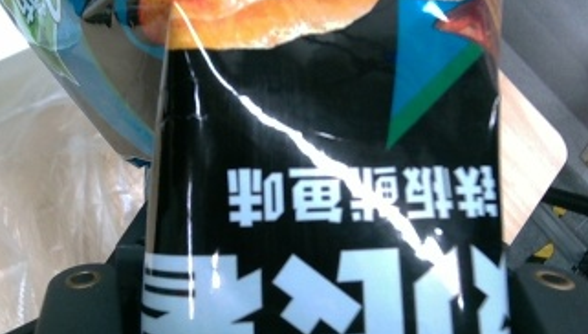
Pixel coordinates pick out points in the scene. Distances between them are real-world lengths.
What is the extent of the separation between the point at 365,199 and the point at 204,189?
0.02 meters

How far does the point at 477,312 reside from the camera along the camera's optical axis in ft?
0.21

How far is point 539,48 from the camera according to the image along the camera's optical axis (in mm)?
1568

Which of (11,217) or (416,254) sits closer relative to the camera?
(416,254)

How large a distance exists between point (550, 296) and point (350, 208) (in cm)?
4.0

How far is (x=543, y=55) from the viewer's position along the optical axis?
1.56 m

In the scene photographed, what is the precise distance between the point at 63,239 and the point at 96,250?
2.1 cm

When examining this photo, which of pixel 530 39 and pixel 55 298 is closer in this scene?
pixel 55 298

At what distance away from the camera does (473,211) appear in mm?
64

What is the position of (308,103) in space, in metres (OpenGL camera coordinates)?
(0.002, 0.010, -0.061)

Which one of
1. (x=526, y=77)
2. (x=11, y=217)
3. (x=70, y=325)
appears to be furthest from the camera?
(x=526, y=77)

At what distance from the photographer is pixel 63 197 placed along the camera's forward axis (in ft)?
0.78

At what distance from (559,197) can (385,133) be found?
1.28 meters

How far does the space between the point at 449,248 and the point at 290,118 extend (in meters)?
0.03

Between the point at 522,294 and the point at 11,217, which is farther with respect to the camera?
the point at 11,217

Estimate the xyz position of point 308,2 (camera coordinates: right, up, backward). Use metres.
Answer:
(0.002, 0.025, -0.061)

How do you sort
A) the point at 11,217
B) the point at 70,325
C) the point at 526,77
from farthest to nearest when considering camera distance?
the point at 526,77, the point at 11,217, the point at 70,325

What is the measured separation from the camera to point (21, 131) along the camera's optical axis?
23.4 centimetres

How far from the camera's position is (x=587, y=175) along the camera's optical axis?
1377 millimetres

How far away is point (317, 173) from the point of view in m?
0.06

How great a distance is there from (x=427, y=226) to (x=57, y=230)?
23.8 cm

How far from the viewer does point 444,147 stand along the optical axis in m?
0.06

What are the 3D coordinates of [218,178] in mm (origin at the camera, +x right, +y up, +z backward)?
(-11, -2, -58)
